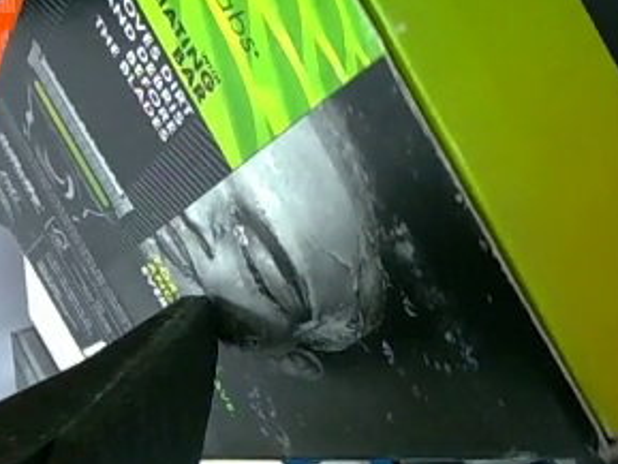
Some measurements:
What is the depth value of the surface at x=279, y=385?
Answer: 142 mm
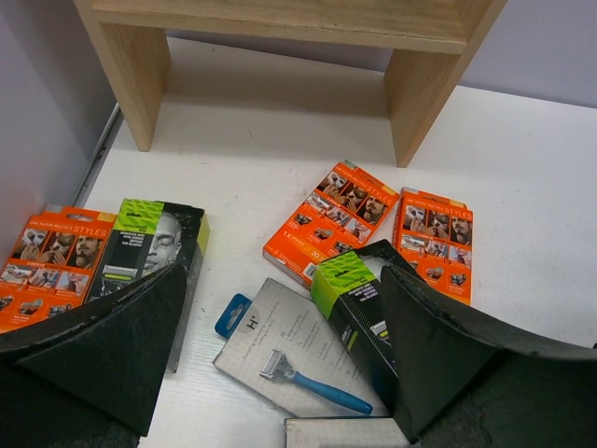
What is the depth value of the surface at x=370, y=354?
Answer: 337 mm
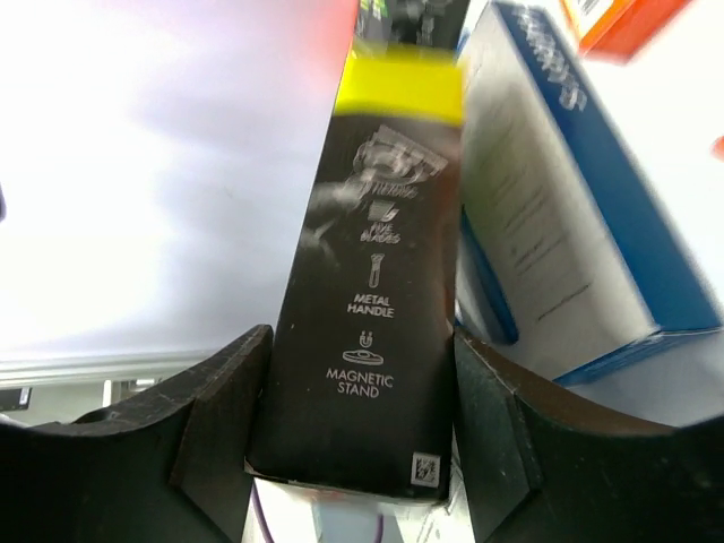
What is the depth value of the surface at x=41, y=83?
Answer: 458 mm
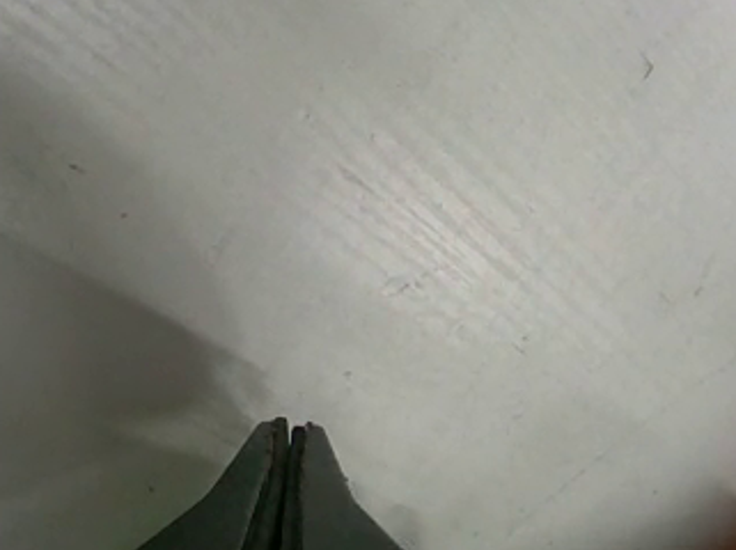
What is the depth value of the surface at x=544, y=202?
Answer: 177 mm
